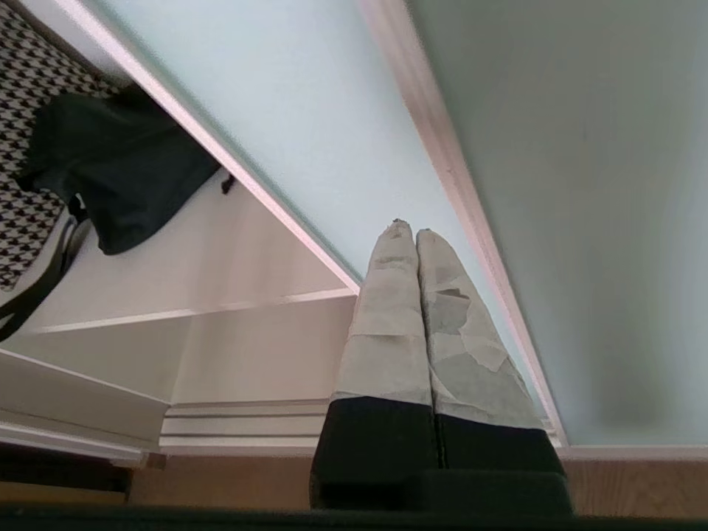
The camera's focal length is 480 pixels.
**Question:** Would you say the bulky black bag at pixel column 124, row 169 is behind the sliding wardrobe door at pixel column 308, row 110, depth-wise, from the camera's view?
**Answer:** Yes.

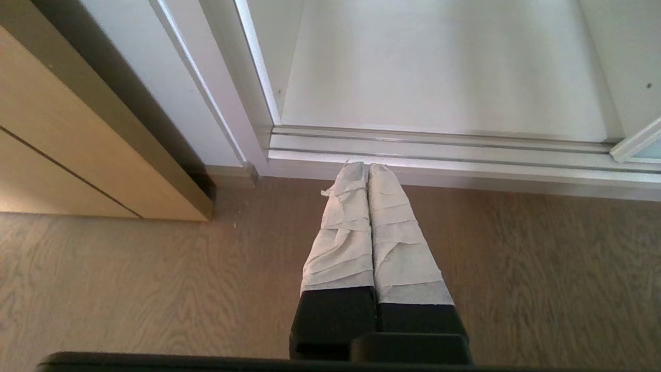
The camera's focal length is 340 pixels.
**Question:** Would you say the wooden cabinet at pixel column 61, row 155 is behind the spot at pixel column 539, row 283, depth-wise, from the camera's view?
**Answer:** No.

